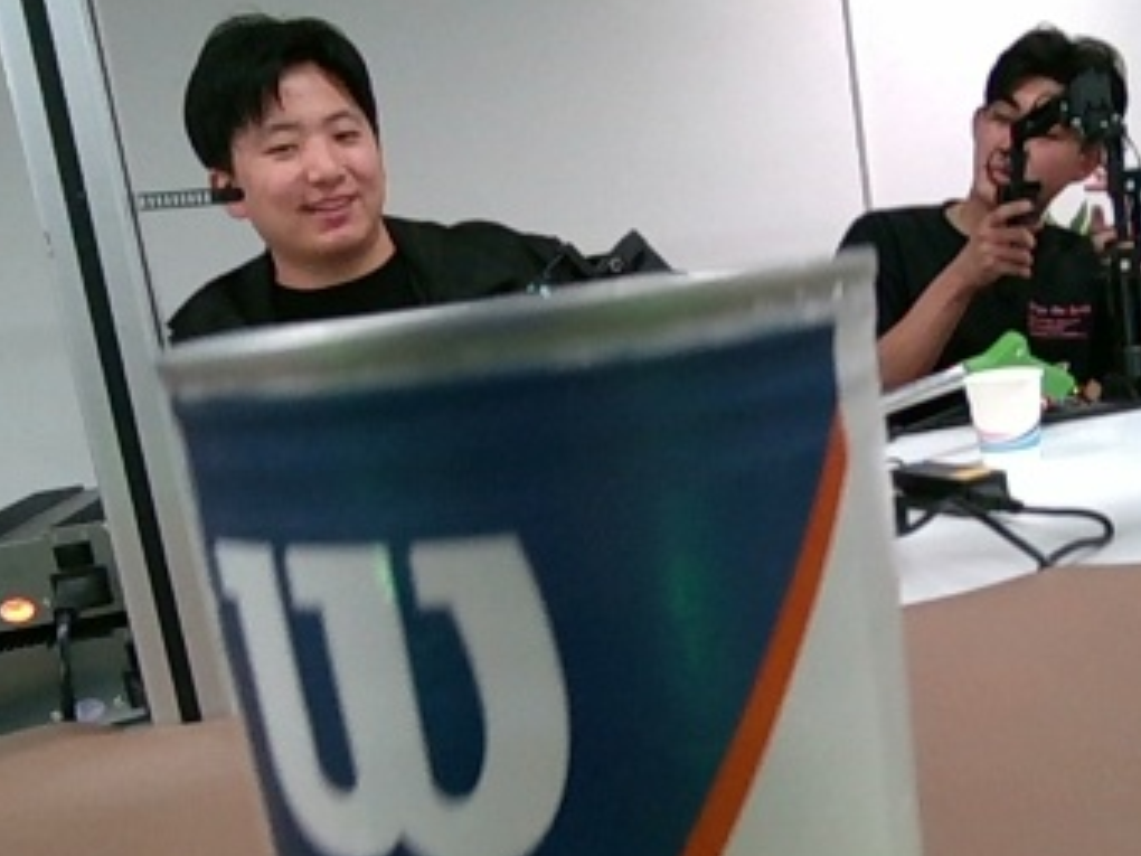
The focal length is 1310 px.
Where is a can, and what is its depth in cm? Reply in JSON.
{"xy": [548, 558], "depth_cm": 10.9}
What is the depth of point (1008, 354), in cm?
125.2
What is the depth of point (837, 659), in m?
0.124
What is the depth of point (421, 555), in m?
0.109
